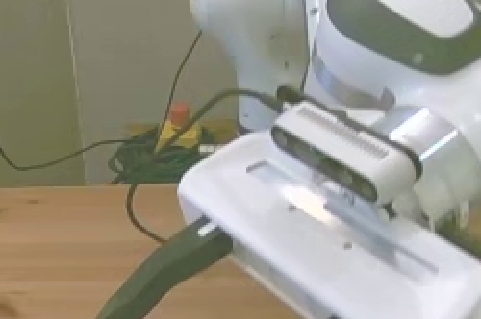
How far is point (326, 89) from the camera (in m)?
0.502
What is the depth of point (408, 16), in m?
0.451
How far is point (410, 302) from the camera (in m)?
0.376
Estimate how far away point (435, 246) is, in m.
0.398
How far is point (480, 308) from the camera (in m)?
0.369
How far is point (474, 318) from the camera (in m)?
0.368
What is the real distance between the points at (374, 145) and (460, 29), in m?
0.094
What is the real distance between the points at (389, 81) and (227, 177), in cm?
11.4
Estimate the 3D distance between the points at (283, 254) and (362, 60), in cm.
13.9
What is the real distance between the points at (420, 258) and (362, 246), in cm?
3.2
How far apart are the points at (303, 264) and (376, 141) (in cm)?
8.5
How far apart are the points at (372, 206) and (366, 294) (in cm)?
5.7
